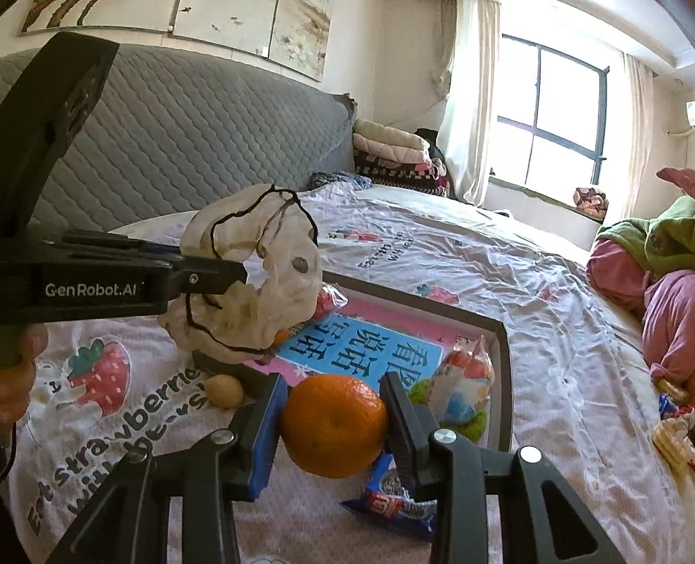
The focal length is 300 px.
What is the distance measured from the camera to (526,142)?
8.623ft

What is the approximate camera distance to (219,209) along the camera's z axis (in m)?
0.148

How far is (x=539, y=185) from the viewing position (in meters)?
2.714

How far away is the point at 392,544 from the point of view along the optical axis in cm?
12.5

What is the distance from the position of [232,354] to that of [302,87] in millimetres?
1544

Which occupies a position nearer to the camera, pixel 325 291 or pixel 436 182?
pixel 325 291

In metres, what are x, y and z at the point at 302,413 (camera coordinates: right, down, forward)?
(-0.015, 0.043, 0.089)

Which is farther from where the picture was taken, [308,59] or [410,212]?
[308,59]

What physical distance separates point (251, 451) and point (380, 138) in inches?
78.99

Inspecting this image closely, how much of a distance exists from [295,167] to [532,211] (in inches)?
89.20

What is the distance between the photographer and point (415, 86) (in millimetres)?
2302

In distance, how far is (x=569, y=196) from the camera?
2.165 m

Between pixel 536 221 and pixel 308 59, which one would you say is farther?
pixel 536 221

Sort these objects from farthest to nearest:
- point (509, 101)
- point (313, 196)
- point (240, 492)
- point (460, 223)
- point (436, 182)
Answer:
point (509, 101), point (436, 182), point (460, 223), point (313, 196), point (240, 492)

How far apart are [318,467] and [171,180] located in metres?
0.878

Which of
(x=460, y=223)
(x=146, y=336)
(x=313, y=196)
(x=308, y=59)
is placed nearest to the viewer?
(x=146, y=336)

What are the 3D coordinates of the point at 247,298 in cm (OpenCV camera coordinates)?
(-5.0, 0.8, 14.1)

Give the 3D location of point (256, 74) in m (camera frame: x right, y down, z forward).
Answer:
(-0.354, -0.860, 0.944)

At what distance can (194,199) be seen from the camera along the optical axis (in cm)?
80.4

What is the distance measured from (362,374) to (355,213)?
664 mm

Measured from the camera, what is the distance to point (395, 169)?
1836 mm

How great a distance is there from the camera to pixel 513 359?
0.328 metres

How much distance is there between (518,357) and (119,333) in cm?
49.0
